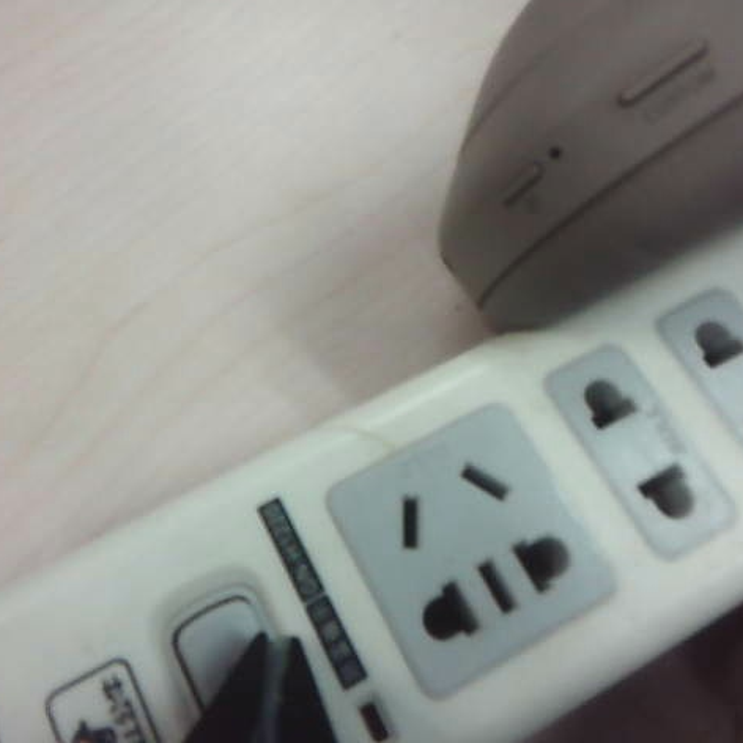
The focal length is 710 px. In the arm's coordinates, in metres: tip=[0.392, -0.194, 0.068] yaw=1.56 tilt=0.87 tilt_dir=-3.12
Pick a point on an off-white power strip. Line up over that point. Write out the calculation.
Off-white power strip: pixel (501, 534)
Going straight down, the gripper lands at: (278, 652)
Offset right in the image ≈ 0.032 m
Offset up in the image ≈ 0.016 m
Image right, in the arm's axes = (cos(yaw), sin(yaw)) = (cos(1.56), sin(1.56)) = (0.011, 1.000)
Image up, in the arm's axes = (-sin(yaw), cos(yaw)) = (-1.000, 0.011)
Move = offset right * image right + offset up * image up = 0.032 * (0.011, 1.000) + 0.016 * (-1.000, 0.011) = (-0.016, 0.032) m
Goal = tip + move = (0.392, -0.194) + (-0.016, 0.032) = (0.376, -0.162) m
Distance to move = sqrt((-0.016)^2 + 0.032^2) = 0.036 m
Lined up before moving (within 0.02 m)? 0.036 >= 0.02, so no
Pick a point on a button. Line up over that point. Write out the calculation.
Button: pixel (214, 636)
Going straight down, the gripper lands at: (278, 652)
Offset right in the image ≈ -0.009 m
Offset up in the image ≈ 0.002 m
Image right, in the arm's axes = (cos(yaw), sin(yaw)) = (cos(1.56), sin(1.56)) = (0.011, 1.000)
Image up, in the arm's axes = (-sin(yaw), cos(yaw)) = (-1.000, 0.011)
Move = offset right * image right + offset up * image up = -0.009 * (0.011, 1.000) + 0.002 * (-1.000, 0.011) = (-0.002, -0.009) m
Goal = tip + move = (0.392, -0.194) + (-0.002, -0.009) = (0.390, -0.203) m
Distance to move = sqrt((-0.002)^2 + (-0.009)^2) = 0.009 m
Lined up before moving (within 0.02 m)? 0.009 < 0.02, so yes
